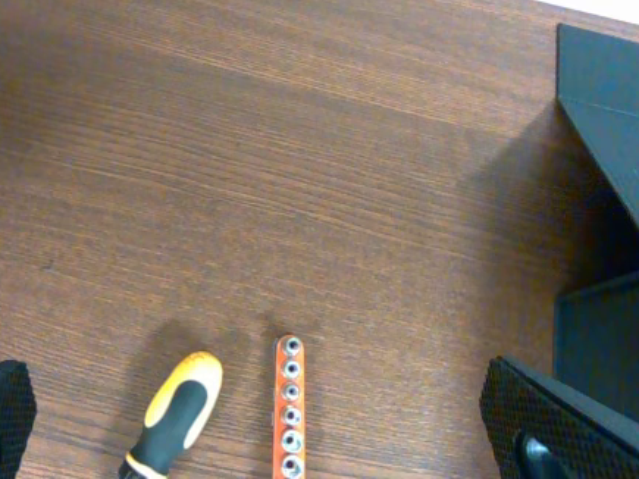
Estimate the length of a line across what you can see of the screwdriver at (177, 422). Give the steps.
Real size ≈ 3.0 cm
Endpoints: (148, 407), (199, 433)
Apparent size = √((199 − 148)² + (433 − 407)²) = 57 px
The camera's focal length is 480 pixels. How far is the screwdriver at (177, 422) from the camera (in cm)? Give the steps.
Distance from the camera = focal length × real size / apparent size = 480 × 3.0 / 57 = 25.3 cm
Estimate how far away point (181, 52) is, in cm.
36.4
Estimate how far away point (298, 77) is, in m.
0.365
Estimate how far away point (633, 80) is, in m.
0.395
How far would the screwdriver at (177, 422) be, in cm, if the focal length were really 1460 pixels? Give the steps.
Distance from the camera = focal length × real size / apparent size = 1460 × 3.0 / 57 = 76.8 cm
